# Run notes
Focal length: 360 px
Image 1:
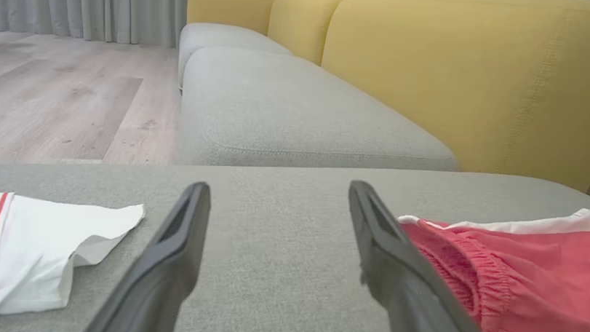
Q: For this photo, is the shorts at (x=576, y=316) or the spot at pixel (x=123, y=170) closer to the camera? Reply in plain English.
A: The nearer one is the shorts at (x=576, y=316).
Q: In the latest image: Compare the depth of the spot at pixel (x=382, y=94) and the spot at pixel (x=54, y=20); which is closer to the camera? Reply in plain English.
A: I'd say the spot at pixel (x=382, y=94).
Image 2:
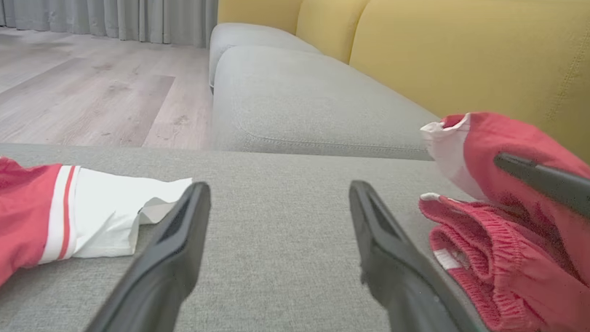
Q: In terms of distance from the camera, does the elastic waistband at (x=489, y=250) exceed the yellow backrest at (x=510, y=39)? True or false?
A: false
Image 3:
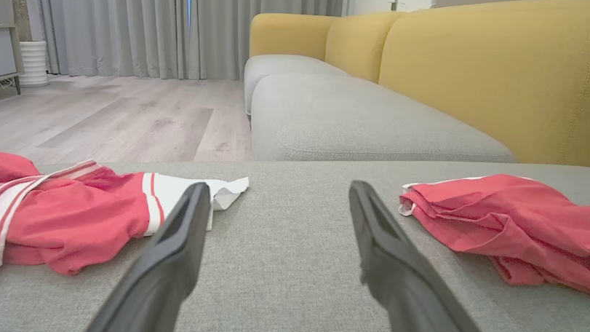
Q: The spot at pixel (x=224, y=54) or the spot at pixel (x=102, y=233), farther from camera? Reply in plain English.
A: That would be the spot at pixel (x=224, y=54).
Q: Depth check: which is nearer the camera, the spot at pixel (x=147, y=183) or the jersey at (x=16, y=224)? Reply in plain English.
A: The jersey at (x=16, y=224), by the look of it.
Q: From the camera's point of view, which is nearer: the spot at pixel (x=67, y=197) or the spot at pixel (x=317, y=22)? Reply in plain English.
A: The spot at pixel (x=67, y=197), by the look of it.
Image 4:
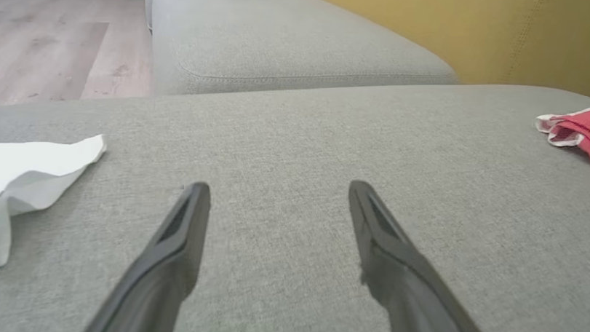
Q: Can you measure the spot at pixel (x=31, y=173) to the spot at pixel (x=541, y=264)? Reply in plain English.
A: Close to 271 mm.
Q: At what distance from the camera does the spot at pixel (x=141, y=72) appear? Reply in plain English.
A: Approximately 1398 mm.
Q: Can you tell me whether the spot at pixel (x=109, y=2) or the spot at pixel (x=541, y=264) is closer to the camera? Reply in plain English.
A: The spot at pixel (x=541, y=264) is nearer.
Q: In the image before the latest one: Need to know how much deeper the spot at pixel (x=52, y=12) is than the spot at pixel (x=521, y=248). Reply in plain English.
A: The spot at pixel (x=52, y=12) is farther by 3028 mm.
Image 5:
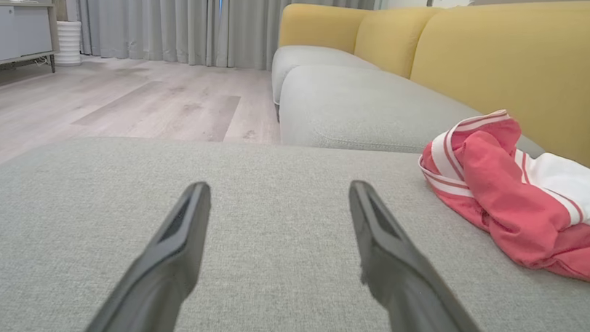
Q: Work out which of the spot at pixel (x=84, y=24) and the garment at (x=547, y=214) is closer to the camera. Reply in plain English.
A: The garment at (x=547, y=214) sits closer.
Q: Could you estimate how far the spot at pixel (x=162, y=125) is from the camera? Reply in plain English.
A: Roughly 1726 mm.
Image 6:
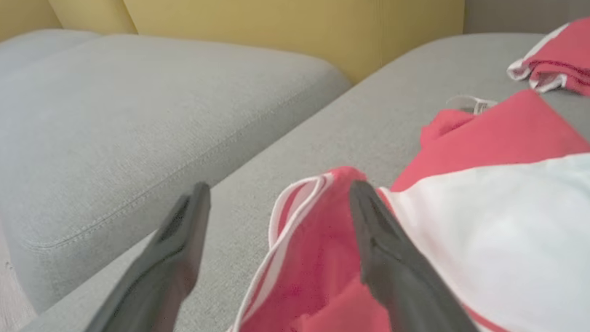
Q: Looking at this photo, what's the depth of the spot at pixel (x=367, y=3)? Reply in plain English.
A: Close to 585 mm.
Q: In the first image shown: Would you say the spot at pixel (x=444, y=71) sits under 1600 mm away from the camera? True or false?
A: true
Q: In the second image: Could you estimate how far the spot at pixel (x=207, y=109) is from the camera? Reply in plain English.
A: The camera is 1793 mm from the spot at pixel (x=207, y=109).
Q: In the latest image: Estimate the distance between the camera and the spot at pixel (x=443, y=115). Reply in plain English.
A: 278 mm, roughly.
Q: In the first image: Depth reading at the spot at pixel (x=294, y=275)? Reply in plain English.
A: 263 mm or so.
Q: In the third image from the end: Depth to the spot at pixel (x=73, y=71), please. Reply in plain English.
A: I'd say 1327 mm.
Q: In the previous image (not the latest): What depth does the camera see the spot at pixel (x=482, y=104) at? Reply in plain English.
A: Somewhere near 1143 mm.
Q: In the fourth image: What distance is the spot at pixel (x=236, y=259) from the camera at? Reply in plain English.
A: I'd say 173 mm.
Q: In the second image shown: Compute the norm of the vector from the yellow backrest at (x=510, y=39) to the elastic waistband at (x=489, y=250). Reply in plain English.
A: About 725 mm, straight-line.
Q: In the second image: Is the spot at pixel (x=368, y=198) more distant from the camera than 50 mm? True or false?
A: true
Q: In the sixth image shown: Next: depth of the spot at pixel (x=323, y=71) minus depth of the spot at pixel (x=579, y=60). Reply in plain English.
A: Looks like 292 mm.
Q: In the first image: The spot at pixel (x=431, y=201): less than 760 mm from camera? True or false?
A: true
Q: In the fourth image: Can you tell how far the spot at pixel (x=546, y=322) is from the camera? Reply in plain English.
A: It's 169 mm away.
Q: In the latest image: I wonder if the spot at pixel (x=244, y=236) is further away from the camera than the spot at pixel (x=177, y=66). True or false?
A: false
